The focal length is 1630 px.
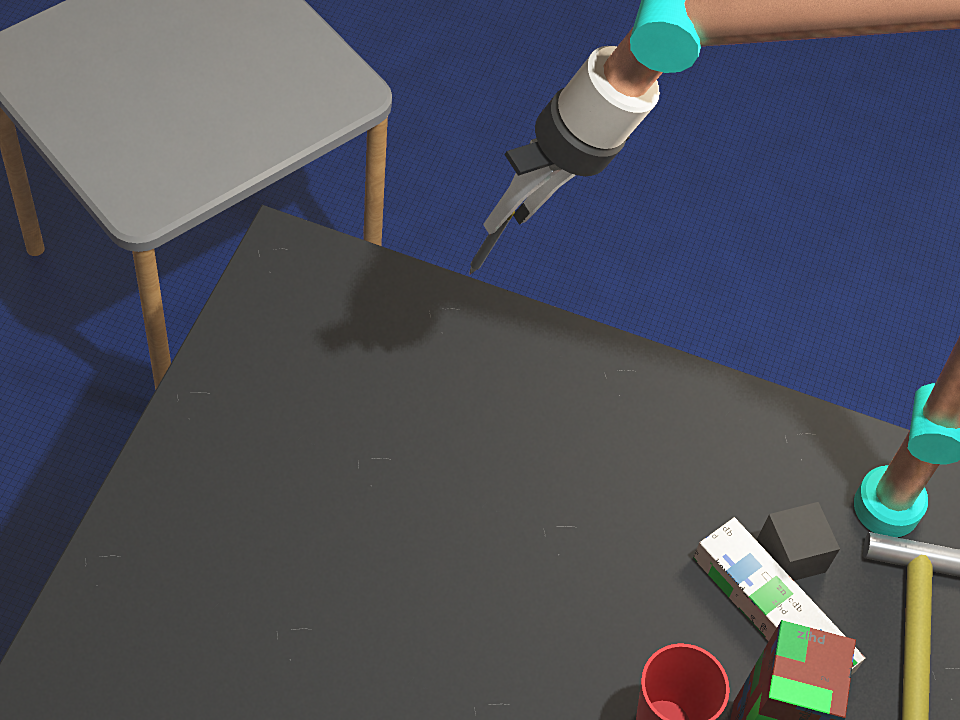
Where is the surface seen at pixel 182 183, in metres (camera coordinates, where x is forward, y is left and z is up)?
(2.112, 0.386, 0.229)

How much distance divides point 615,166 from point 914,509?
48.87 inches

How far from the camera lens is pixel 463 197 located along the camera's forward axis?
2.721m

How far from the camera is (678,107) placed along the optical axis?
286.7cm

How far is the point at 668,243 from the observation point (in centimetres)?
270.3

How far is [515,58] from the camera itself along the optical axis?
9.510ft

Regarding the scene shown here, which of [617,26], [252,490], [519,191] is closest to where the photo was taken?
[519,191]

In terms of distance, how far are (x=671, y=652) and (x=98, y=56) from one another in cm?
121.7

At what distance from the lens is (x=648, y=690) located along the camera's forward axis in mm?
1524

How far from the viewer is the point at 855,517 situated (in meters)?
1.689

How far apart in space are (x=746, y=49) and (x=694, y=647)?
1.716 meters

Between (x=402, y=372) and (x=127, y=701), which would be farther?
(x=402, y=372)

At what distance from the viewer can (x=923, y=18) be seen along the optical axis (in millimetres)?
1142

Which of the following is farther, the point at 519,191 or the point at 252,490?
the point at 252,490

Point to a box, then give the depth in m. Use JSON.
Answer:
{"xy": [798, 677], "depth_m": 1.376}

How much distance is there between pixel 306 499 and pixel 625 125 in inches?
21.97

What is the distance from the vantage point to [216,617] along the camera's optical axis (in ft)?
5.160

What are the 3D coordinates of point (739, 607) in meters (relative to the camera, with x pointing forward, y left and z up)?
(1.619, -0.258, -0.246)
